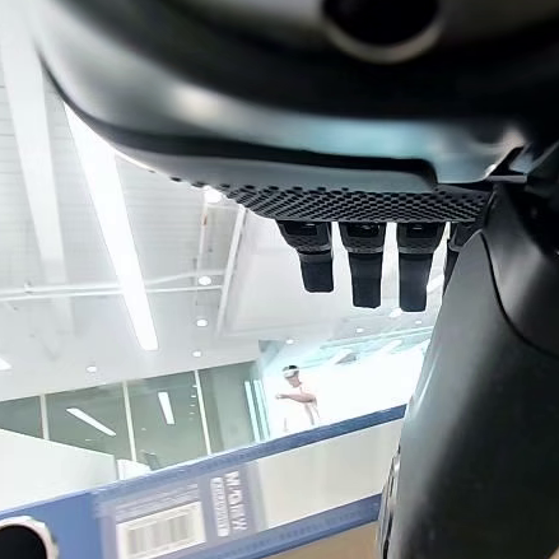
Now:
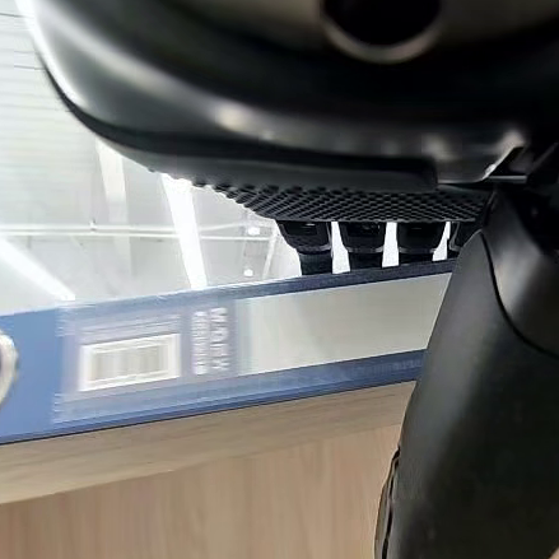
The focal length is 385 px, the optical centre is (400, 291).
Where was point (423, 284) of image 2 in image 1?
hidden
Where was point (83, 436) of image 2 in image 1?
out of view
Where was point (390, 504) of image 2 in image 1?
on the gripper
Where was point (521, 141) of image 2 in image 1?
on the gripper
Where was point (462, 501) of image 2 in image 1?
on the gripper
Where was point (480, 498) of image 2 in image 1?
on the gripper
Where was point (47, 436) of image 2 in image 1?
out of view
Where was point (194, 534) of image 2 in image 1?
out of view
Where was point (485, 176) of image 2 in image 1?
on the gripper
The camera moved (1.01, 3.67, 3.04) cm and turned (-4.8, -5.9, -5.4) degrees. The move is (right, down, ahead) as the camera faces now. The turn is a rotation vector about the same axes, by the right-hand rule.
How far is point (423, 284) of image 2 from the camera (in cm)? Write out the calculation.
Same point in image 1: hidden, so can't triangulate
Estimated depth ≈ 11.5 cm
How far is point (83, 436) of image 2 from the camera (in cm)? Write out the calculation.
Same point in image 1: out of view, so can't triangulate
Estimated depth ≈ 10.3 cm
